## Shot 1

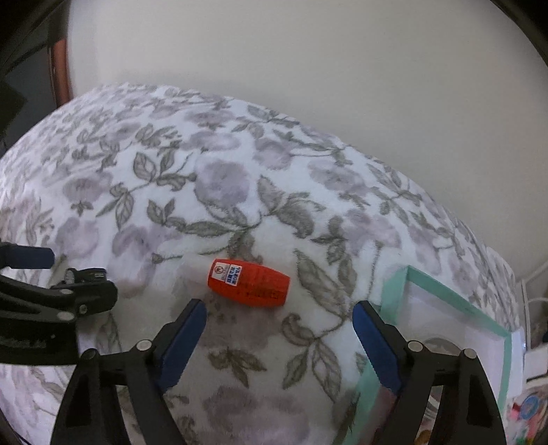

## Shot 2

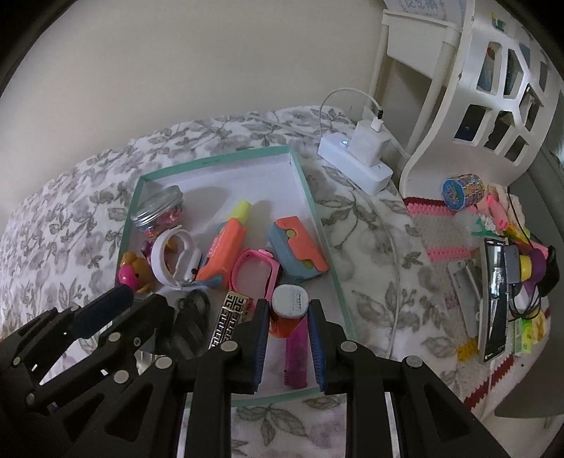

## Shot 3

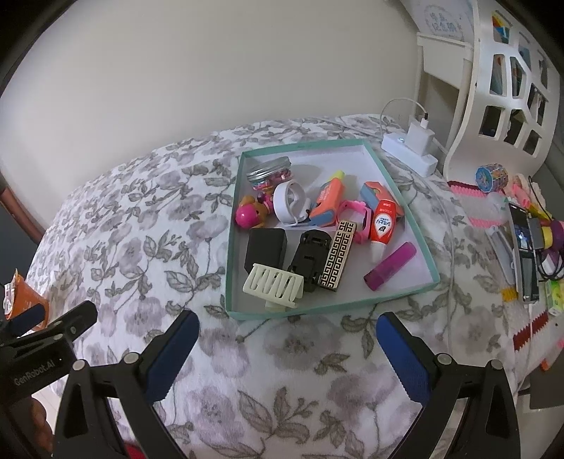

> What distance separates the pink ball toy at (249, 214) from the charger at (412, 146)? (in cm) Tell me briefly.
31.8 cm
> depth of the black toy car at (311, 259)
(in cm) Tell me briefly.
23.1 cm or so.
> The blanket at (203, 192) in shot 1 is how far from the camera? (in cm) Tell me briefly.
The camera is 19.3 cm from the blanket at (203, 192) in shot 1.
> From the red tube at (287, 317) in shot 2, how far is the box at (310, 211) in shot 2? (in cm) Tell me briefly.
Best guess: 15.5 cm.
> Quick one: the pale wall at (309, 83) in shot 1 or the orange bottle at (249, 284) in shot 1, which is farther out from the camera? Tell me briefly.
The pale wall is deeper.
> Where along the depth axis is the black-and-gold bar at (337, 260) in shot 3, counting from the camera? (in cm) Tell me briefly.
I'd say 22.6 cm.
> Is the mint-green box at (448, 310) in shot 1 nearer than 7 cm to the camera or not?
No
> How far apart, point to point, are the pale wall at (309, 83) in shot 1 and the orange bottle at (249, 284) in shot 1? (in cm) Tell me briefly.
About 31.7 cm, straight-line.
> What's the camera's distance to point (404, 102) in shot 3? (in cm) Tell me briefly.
Depth: 44.8 cm.
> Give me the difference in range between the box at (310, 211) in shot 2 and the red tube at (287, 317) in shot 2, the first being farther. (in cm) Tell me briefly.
The box at (310, 211) in shot 2 sits 13.1 cm further back.
